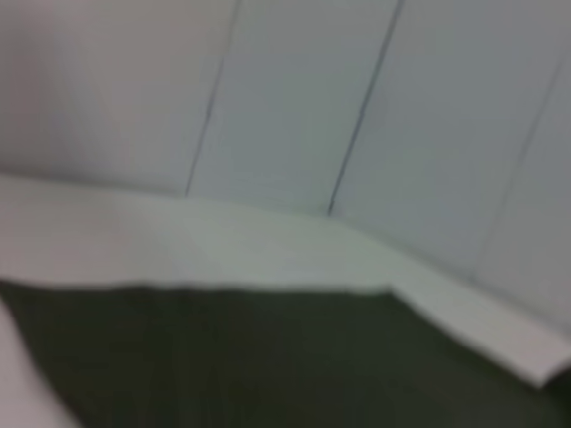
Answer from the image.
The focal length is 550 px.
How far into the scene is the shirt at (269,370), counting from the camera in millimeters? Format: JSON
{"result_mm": 505}
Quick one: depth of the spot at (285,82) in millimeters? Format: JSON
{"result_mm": 1086}
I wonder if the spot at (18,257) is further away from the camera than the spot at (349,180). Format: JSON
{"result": false}
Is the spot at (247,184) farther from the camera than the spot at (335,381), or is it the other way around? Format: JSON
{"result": "spot at (247,184)"}
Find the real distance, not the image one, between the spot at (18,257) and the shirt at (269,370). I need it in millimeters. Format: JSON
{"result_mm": 297}
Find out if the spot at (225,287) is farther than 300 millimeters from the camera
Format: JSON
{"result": true}
